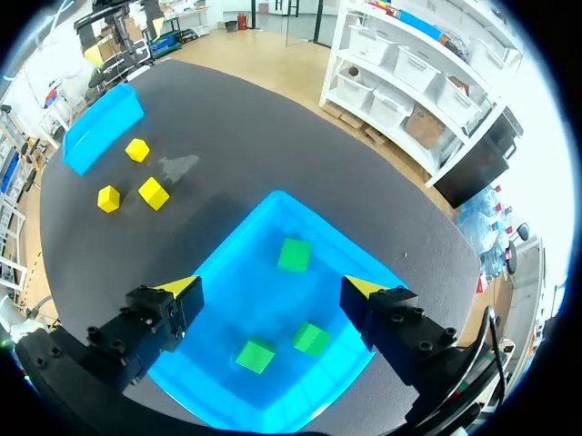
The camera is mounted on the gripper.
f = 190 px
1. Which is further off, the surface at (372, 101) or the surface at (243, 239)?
The surface at (372, 101)
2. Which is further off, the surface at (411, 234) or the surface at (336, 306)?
The surface at (411, 234)
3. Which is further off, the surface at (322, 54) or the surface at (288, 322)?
The surface at (322, 54)
